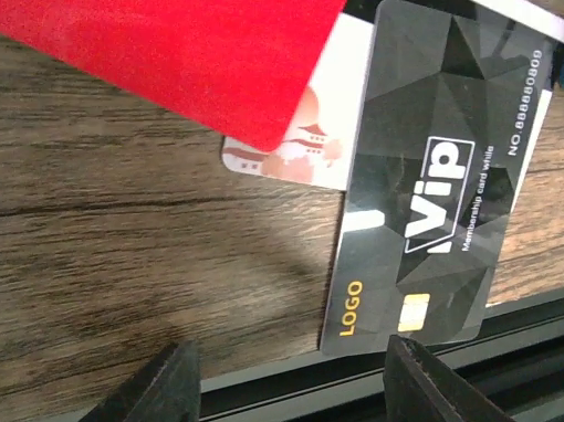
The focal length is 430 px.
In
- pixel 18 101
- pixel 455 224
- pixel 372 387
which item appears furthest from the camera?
pixel 372 387

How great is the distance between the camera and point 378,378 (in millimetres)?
143

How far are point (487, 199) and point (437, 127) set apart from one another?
0.092 feet

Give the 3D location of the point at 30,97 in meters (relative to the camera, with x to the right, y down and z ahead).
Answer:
(-0.042, -0.019, 0.073)

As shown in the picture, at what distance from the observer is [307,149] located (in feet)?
0.305

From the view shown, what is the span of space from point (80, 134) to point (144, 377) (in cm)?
4.4

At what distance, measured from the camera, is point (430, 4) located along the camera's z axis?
9.4 cm

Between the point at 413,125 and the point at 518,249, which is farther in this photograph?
the point at 518,249

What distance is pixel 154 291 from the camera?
90mm

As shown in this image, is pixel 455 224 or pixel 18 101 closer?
pixel 18 101

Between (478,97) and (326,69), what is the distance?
0.042m

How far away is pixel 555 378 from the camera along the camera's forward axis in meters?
0.162

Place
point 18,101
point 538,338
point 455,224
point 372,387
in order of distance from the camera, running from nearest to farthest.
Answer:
point 18,101, point 455,224, point 372,387, point 538,338

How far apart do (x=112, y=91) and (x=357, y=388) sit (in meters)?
0.114

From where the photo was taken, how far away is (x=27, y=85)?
2.84 inches

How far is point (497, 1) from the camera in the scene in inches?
3.95

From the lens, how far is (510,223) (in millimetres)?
124

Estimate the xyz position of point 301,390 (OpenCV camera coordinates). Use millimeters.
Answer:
(6, 55, 132)

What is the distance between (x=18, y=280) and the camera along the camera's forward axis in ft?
0.263

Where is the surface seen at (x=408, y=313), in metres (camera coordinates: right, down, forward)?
(0.035, 0.028, 0.117)
